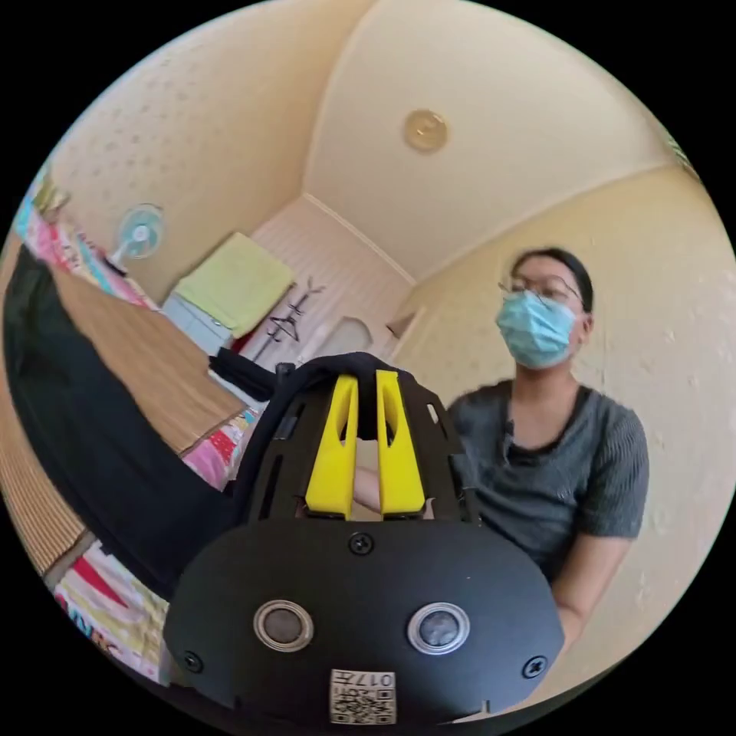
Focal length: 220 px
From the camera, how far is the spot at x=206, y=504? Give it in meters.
It's roughly 0.284 m from the lens.
